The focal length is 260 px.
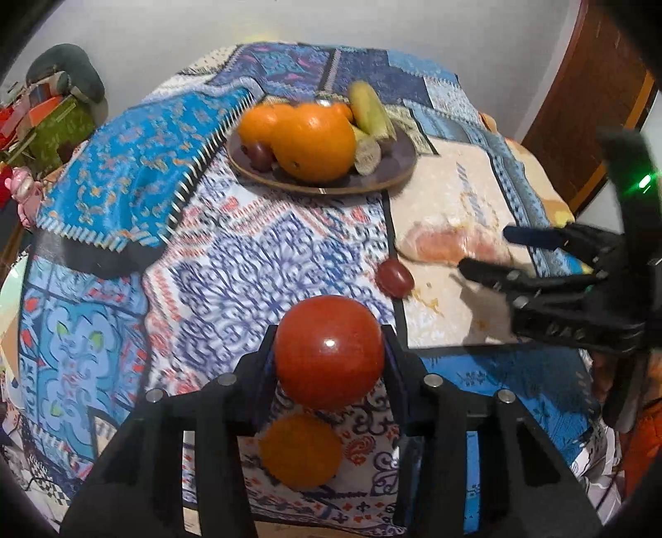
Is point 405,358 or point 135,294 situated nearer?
point 405,358

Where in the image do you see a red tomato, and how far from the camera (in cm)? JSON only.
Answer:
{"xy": [328, 352], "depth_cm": 8.8}

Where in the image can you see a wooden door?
(587, 95)

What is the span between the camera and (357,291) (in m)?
0.159

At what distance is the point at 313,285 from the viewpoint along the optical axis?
15.9cm

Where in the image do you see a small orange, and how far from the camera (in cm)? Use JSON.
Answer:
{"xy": [299, 451], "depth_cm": 8.6}

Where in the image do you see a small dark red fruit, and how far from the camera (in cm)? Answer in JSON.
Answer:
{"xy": [394, 278], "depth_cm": 15.3}

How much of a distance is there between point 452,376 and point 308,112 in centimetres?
20.2

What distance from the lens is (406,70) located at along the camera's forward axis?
1.417 feet

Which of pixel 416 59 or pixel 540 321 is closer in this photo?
pixel 540 321

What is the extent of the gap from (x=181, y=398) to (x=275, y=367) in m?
0.040

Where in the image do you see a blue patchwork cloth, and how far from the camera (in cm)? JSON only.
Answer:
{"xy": [123, 174], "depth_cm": 17.2}

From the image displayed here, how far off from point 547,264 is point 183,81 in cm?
60.1

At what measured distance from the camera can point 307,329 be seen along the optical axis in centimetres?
9.1

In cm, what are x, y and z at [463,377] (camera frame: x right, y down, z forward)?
(8.0, 6.7, 13.0)

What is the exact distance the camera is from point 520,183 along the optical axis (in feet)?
0.905

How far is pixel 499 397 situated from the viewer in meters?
0.061

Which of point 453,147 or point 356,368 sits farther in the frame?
point 453,147

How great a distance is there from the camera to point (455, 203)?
22.2 cm

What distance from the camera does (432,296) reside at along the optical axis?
6.43 inches

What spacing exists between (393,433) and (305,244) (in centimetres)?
13.1

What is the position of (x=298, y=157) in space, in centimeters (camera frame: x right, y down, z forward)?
(-2.4, -7.8, 16.9)
